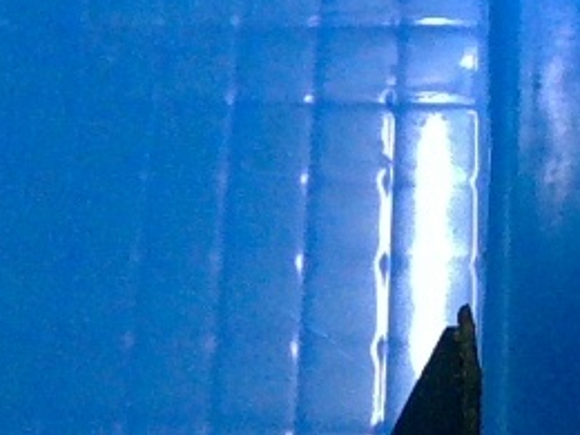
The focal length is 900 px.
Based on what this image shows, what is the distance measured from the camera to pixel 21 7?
0.26 m

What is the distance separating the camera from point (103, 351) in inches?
9.32

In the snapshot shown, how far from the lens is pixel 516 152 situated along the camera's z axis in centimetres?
6.5

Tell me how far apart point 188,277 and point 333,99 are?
0.06 meters

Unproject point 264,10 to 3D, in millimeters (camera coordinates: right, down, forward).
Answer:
(-7, -57, 244)

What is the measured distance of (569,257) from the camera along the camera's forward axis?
0.06 m

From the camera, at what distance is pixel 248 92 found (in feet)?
0.79

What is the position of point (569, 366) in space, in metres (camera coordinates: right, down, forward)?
(0.020, 0.011, 0.063)

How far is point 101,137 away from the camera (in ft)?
0.81

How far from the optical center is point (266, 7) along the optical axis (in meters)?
0.24

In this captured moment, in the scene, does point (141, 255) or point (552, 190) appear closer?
point (552, 190)

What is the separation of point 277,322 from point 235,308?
11mm

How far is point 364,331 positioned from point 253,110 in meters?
0.07

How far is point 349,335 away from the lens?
224 mm

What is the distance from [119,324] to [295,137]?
0.07 meters

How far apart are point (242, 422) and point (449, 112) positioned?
9.3 centimetres

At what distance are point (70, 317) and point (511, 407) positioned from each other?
7.47 inches

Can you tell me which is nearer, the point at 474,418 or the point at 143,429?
the point at 474,418

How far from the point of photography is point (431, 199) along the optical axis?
22.6 cm

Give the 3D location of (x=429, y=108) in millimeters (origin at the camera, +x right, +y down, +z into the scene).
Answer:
(37, -29, 230)
